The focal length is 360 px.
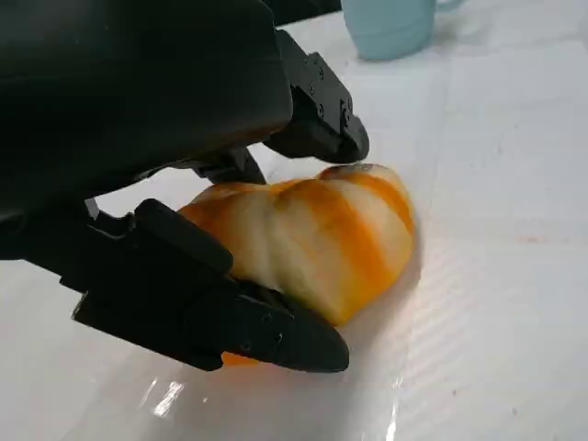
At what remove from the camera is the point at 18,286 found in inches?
9.32

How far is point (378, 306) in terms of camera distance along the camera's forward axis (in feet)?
0.472

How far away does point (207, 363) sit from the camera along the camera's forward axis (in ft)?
0.312

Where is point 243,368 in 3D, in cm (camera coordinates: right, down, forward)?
(-2.2, 5.9, 14.4)

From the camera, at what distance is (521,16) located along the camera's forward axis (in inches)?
11.86

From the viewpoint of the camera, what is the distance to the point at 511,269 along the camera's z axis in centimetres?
13.8

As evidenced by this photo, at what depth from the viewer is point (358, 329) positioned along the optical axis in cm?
14.0

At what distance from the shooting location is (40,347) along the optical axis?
18.8 cm

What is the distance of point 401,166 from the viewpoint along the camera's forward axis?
0.203 m

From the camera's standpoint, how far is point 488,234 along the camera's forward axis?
152mm
